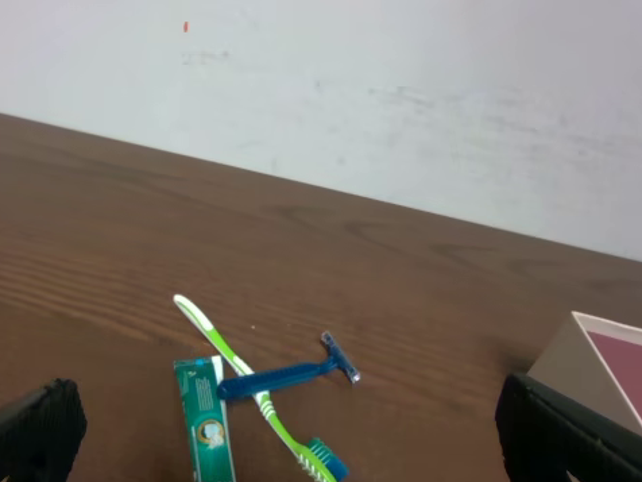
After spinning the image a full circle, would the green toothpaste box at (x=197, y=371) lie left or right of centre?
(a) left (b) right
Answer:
(a)
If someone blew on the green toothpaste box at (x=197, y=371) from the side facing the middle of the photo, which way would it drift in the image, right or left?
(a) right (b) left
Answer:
(b)
